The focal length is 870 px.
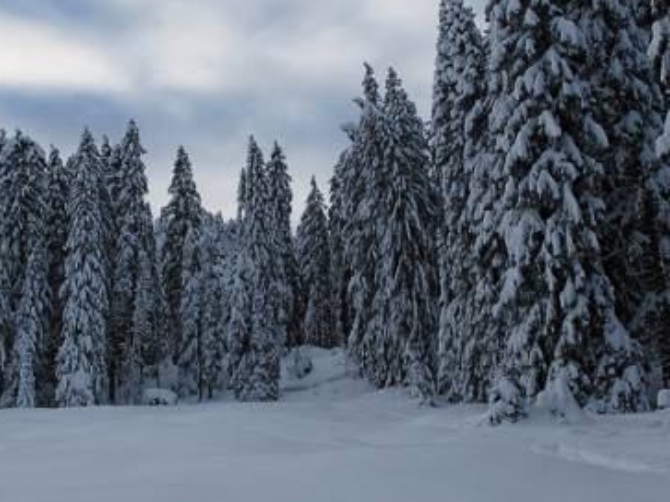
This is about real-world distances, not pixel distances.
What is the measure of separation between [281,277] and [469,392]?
95.3ft

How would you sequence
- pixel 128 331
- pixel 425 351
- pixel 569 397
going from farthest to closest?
pixel 128 331 → pixel 425 351 → pixel 569 397

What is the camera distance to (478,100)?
32.6 meters

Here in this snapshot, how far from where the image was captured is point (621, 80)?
25.8m

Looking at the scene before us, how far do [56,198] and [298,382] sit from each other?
23.8 meters

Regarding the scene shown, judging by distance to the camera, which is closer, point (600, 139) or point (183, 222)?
point (600, 139)

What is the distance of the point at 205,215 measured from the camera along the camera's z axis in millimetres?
78444

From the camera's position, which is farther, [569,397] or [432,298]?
[432,298]

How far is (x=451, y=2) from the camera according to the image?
36869 mm

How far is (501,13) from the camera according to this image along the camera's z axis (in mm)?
24291

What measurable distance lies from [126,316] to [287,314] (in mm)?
19662

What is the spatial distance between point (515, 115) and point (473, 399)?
1719 cm

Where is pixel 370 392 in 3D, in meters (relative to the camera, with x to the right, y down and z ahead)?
(2.09, 8.57, 54.70)

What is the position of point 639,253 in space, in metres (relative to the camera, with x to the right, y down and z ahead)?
(8.76, 0.01, 25.67)

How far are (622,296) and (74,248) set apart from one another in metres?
34.1

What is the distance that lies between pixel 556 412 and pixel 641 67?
11.4 meters

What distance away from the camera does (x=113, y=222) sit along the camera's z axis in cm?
6042

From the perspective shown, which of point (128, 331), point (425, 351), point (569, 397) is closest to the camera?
point (569, 397)

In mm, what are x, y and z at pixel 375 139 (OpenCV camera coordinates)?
(2158, -6063, 46420)

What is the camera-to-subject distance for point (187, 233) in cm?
7050

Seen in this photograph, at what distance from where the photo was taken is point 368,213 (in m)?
47.5

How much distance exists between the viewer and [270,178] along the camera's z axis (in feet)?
242

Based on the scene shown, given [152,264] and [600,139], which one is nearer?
[600,139]
